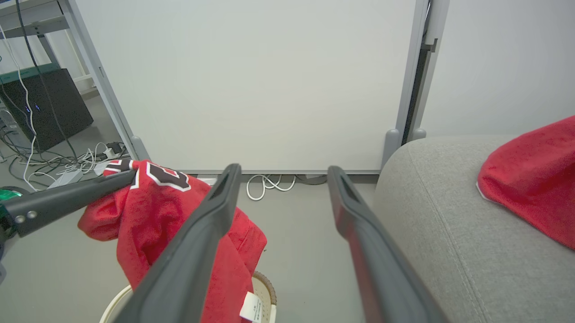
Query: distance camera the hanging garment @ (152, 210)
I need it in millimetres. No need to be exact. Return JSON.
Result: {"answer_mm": 177}
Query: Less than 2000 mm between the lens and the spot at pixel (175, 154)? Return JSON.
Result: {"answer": true}
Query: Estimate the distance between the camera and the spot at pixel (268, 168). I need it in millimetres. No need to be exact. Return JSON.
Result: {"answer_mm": 840}
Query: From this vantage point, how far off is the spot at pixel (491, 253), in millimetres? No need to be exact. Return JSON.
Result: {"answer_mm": 212}
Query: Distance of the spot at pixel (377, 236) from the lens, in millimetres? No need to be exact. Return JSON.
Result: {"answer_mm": 68}
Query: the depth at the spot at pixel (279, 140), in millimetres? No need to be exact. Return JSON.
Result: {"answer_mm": 764}
